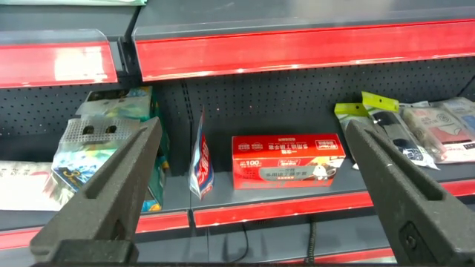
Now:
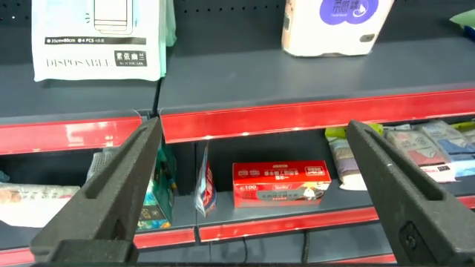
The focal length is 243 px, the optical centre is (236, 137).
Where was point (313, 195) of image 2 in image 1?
[324, 174]
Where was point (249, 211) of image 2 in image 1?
[251, 192]
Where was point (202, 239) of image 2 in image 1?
[197, 225]
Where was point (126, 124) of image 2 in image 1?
[91, 51]
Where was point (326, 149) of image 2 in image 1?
[336, 126]
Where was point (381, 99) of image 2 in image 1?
[426, 25]
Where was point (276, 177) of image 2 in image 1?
[282, 151]
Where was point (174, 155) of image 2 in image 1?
[166, 132]
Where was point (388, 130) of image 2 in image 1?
[405, 107]
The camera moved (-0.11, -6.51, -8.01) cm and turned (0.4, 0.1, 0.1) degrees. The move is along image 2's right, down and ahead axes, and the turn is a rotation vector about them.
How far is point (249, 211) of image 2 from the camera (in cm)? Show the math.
In image 1: (251, 192)
Lens distortion: small
Without the rotation = (251, 192) rotated by (-0.4, -0.1, -0.1) degrees = (251, 194)
Disparity in y = 194 - 211 = -17 px
Pixels from centre = 194 - 137 = 57 px
Depth = (focal length · move down - pixels from centre · move ahead) / disparity = (243 · (-6.51) - 57 · (-8.01)) / (-17) = (-1581.93 - (-456.57)) / (-17) = -1125.36 / (-17) = 66.2 cm
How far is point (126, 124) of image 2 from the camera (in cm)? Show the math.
In image 1: (91, 51)
Lens distortion: small
Without the rotation = (91, 51) rotated by (-0.4, -0.1, -0.1) degrees = (91, 53)
Disparity in y = 53 - 124 = -71 px
Pixels from centre = 53 - 137 = -84 px
Depth = (focal length · move down - pixels from centre · move ahead) / disparity = (243 · (-6.51) - (-84) · (-8.01)) / (-71) = (-1581.93 - 672.84) / (-71) = -2254.77 / (-71) = 31.8 cm
